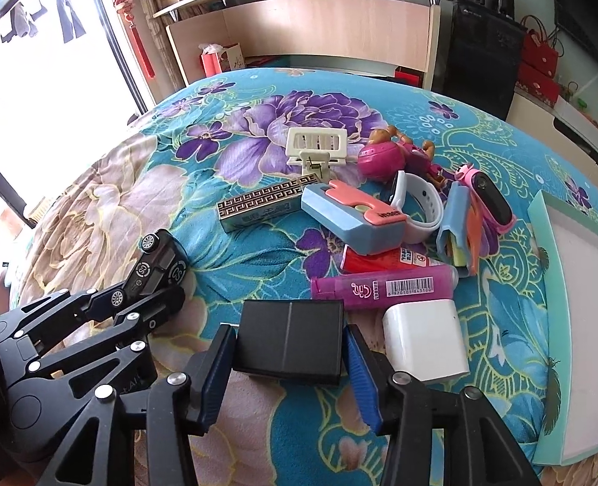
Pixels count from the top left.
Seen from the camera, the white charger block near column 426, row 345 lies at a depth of 10 centimeters.
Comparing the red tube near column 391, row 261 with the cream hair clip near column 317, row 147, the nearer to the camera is the red tube.
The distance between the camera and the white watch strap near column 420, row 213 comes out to 19 centimeters.
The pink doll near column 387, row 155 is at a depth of 18 centimeters.
